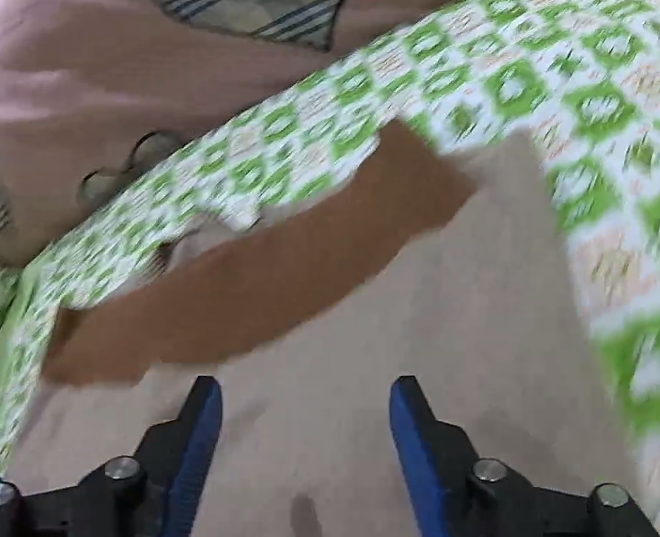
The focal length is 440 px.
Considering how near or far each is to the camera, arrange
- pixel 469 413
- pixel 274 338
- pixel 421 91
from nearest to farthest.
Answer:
pixel 469 413 < pixel 274 338 < pixel 421 91

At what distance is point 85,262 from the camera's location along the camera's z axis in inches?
19.47

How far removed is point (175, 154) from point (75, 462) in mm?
350

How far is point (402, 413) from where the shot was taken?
10.6cm

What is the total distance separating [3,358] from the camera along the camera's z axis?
1.716 feet

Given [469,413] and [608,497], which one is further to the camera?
[469,413]

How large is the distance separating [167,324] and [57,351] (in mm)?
177

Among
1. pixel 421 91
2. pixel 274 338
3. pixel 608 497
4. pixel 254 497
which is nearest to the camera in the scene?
pixel 608 497

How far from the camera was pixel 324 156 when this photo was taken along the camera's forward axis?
322 mm

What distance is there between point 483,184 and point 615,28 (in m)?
0.170

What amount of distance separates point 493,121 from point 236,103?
30.4 centimetres

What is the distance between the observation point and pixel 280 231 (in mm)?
271

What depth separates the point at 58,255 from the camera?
0.571 m

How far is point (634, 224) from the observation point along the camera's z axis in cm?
15.1

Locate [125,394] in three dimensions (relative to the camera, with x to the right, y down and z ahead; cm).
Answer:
(-14.4, 8.9, 27.6)

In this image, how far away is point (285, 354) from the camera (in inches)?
8.74

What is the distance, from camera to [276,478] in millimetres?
179

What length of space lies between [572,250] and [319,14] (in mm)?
344

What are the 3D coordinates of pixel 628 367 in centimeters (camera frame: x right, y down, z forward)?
(10.7, 3.4, 12.6)

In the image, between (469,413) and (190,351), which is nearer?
(469,413)

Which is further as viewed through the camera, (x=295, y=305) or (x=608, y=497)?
(x=295, y=305)

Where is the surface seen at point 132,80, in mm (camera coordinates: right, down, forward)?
(-217, -212, 420)

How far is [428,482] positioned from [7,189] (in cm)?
69.5
